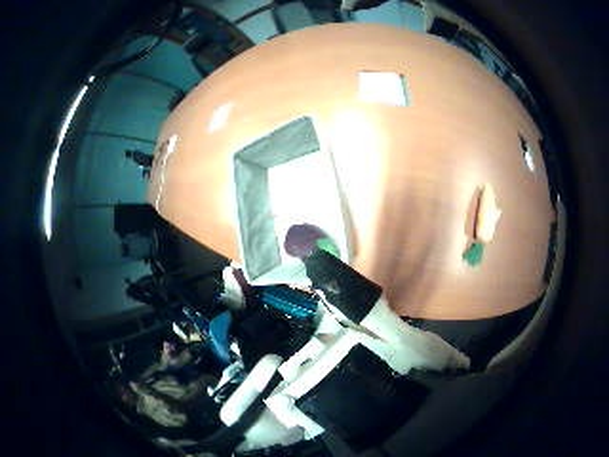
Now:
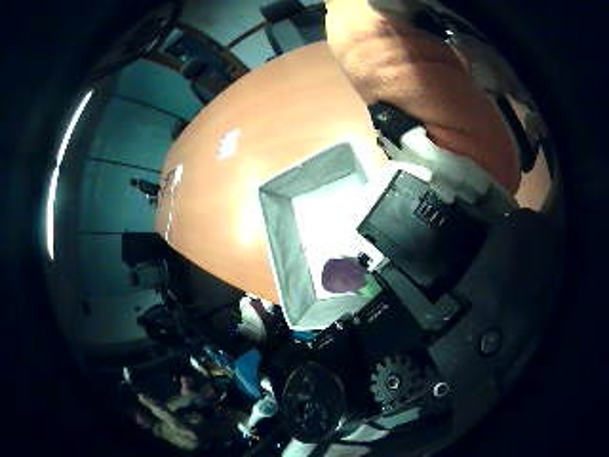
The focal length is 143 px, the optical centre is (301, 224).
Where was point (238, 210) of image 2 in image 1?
[222, 178]
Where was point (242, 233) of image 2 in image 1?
[224, 199]
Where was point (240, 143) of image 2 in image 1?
[232, 115]
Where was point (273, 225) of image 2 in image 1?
[242, 189]
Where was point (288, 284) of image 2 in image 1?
[251, 243]
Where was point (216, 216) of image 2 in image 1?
[202, 183]
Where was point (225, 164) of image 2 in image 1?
[216, 135]
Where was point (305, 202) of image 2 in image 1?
[280, 173]
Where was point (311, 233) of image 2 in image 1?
[281, 201]
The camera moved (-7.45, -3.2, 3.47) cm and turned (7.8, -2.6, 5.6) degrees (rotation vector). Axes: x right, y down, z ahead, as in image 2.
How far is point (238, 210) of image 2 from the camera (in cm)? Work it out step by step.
Match in image 1: (222, 178)
Lens distortion: too large to triangulate
Estimated depth ≈ 59.1 cm
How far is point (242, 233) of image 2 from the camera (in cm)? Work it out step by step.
Match in image 1: (224, 199)
Lens distortion: too large to triangulate
Estimated depth ≈ 57.4 cm
